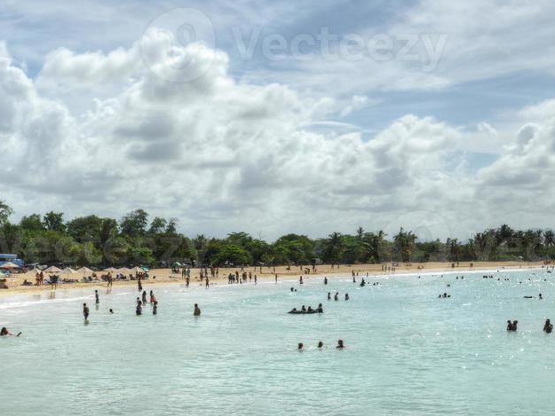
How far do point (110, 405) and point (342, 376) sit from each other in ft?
35.4

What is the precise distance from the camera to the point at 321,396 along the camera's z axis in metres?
27.0

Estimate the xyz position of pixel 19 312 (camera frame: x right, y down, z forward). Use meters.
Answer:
(-22.75, 9.25, 65.11)

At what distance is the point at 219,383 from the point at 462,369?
37.8 feet

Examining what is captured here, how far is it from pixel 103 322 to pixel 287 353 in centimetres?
2287

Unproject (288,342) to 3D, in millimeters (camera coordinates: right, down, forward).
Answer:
(605, 8038, 44489)

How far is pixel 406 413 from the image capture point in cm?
2390

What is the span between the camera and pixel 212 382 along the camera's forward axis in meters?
30.3

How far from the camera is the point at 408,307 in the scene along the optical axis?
78.0 meters

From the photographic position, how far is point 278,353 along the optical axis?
3943 centimetres

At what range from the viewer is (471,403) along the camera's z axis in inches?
1015

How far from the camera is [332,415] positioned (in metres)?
23.7

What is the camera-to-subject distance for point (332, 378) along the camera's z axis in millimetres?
31306

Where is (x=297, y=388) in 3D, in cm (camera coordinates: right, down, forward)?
(78, 699, 2890)

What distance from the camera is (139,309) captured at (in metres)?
64.9
